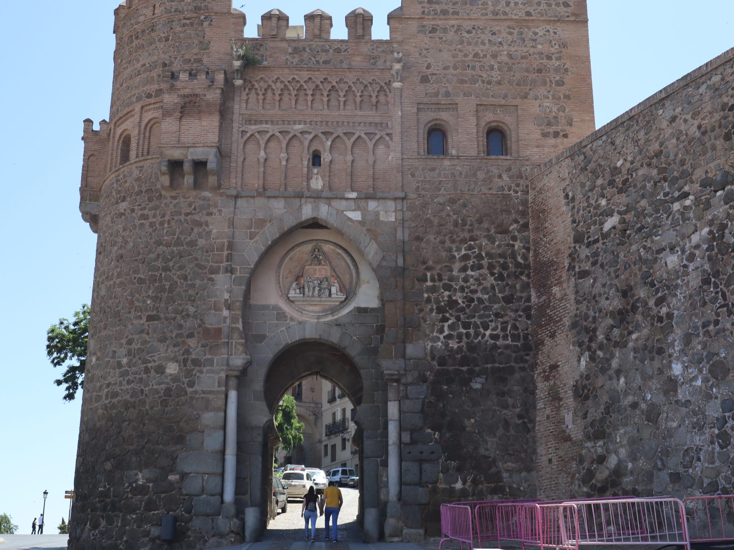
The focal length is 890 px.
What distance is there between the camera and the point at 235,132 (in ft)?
54.3

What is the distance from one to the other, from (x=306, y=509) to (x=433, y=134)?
24.1 ft

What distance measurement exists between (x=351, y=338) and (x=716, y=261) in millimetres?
6307

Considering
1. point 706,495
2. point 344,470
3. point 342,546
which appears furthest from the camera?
point 344,470

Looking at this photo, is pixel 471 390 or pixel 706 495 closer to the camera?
pixel 706 495

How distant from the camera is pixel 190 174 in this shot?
1590 centimetres

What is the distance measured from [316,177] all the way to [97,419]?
19.2ft

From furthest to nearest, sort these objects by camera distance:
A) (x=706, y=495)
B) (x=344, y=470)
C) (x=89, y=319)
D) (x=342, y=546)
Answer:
(x=344, y=470)
(x=89, y=319)
(x=342, y=546)
(x=706, y=495)

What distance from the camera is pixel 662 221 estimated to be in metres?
13.0

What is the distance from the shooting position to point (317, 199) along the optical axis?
1621 centimetres

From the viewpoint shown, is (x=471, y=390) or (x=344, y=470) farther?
(x=344, y=470)

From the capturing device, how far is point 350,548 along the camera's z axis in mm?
13383

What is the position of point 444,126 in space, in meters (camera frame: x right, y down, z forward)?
(1.47, -2.85, 17.04)

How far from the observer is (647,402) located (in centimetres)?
1283

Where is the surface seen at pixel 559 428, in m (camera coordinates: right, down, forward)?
(3.14, 2.52, 14.73)

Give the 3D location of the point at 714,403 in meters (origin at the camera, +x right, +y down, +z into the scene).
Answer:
(4.46, 1.65, 11.67)

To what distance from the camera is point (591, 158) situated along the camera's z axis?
14881mm

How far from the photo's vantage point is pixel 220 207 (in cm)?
1603

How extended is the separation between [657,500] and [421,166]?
8237 millimetres

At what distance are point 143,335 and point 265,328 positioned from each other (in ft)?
6.97

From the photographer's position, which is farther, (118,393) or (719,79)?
(118,393)

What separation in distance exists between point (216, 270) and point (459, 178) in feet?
15.7

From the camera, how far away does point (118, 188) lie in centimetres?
1672
